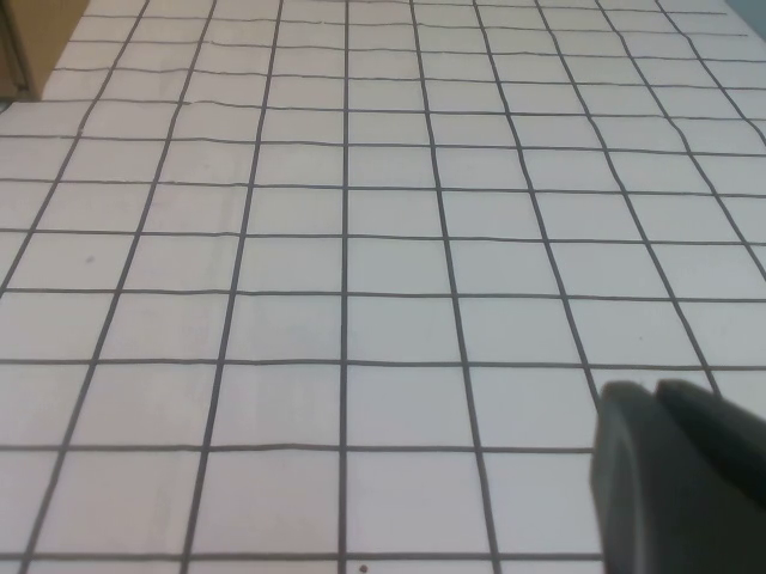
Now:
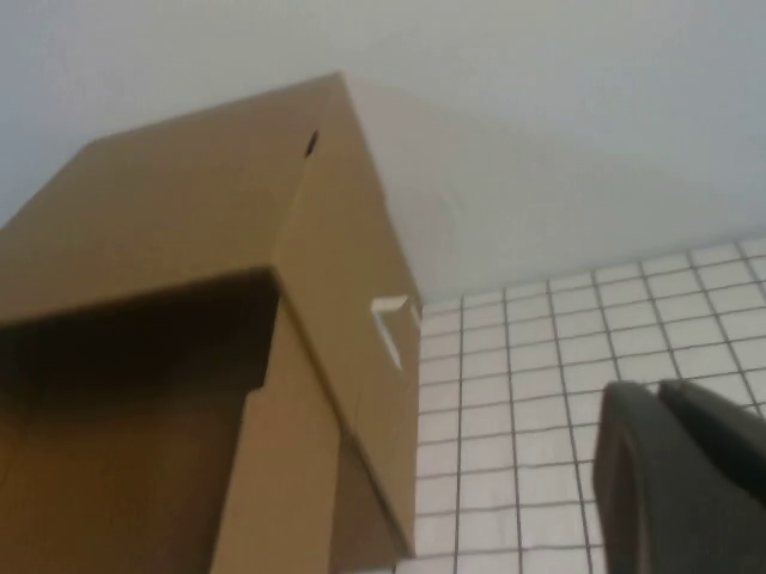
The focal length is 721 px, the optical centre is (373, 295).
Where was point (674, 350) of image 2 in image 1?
out of view
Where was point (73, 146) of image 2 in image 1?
out of view
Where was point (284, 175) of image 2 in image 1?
out of view
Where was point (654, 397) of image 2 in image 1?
on the gripper
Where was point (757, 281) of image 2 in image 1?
out of view
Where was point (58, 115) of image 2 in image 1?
out of view
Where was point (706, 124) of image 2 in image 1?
out of view
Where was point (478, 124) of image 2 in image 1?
out of view
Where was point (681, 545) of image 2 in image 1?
on the gripper
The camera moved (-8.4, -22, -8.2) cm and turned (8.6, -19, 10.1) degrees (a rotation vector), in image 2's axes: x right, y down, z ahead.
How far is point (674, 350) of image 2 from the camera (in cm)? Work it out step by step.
In image 1: out of view, so can't triangulate
Depth ≈ 63.6 cm
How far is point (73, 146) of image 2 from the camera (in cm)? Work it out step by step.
In image 1: out of view, so can't triangulate
Depth ≈ 74.0 cm
